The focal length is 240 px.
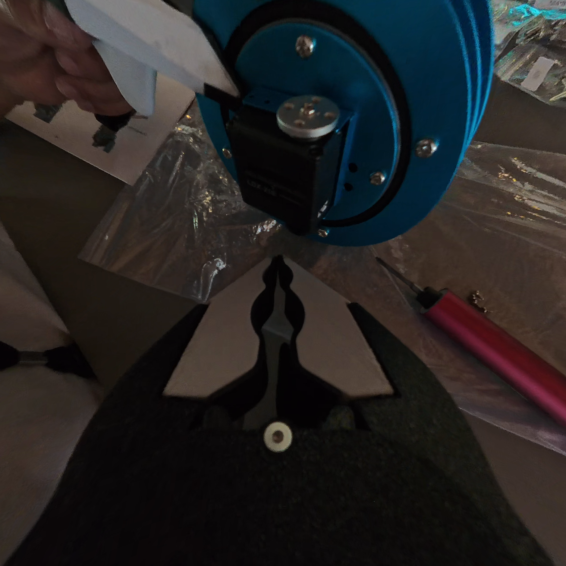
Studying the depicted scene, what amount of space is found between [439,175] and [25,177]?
1.077 feet

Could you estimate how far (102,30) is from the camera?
8.9 centimetres

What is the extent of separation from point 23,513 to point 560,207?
1.051 feet

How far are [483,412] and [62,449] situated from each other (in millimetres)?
230

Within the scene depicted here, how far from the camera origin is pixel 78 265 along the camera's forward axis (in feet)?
0.635

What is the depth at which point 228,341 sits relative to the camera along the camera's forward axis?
79 mm

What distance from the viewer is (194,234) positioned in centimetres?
17.2

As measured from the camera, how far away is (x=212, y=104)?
0.379 ft

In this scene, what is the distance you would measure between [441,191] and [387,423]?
0.082 meters

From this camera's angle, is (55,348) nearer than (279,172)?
No

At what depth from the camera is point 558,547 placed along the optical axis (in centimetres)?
11.6

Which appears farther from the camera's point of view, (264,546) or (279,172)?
(279,172)

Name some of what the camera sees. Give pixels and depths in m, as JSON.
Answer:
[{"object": "plastic bag", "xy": [185, 218], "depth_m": 0.175}, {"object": "printed sheet", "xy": [85, 139], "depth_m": 0.220}, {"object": "pink screwdriver", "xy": [492, 346], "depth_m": 0.125}]

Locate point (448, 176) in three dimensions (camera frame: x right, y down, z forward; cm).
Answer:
(5.8, -3.7, 8.5)

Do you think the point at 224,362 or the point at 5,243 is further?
the point at 5,243

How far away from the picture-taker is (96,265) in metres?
0.191

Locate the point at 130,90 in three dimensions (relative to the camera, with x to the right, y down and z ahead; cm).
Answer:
(-7.8, -9.8, 12.3)

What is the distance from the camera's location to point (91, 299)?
18.5 cm
